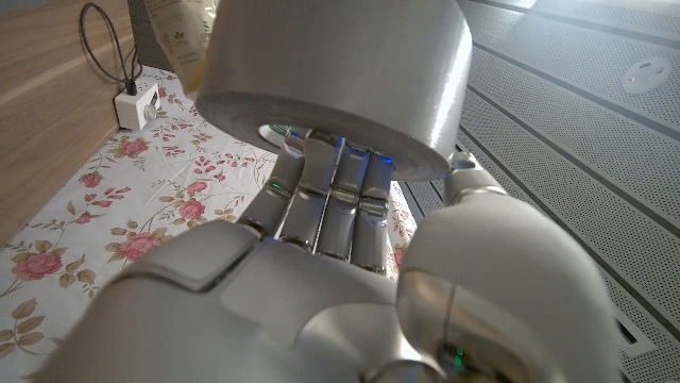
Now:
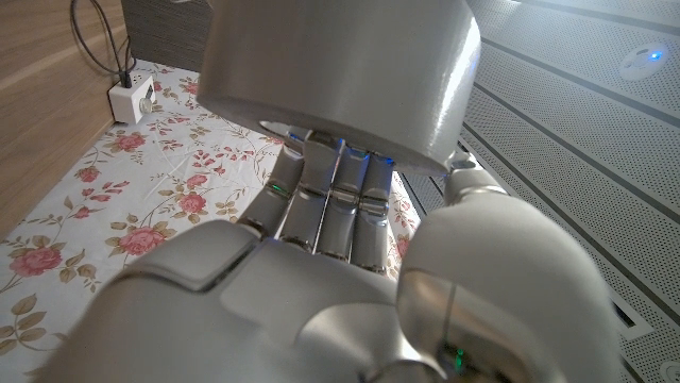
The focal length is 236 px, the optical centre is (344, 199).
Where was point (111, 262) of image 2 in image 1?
[109, 267]
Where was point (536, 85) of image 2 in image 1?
[538, 96]
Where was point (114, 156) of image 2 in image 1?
[117, 162]
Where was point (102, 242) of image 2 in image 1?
[102, 247]
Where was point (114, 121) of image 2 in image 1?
[118, 127]
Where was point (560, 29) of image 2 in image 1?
[563, 40]
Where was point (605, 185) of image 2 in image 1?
[606, 198]
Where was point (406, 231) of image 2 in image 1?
[403, 241]
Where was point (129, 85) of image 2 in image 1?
[134, 93]
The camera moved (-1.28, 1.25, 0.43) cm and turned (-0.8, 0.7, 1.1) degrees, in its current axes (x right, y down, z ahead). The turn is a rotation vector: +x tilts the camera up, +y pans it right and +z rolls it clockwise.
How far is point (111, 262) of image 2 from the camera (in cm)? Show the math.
Same point in image 1: (109, 267)
Lens distortion: small
Without the rotation = (109, 267) rotated by (0.8, -0.7, -1.1) degrees = (106, 269)
Shift in y = 269 - 262 = 7 px, too small to triangulate
Depth by eye ~ 37.9 cm
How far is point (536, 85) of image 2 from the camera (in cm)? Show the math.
Same point in image 1: (538, 96)
Lens distortion: small, but non-square pixels can throw off triangulation
Depth by eye ~ 111.1 cm
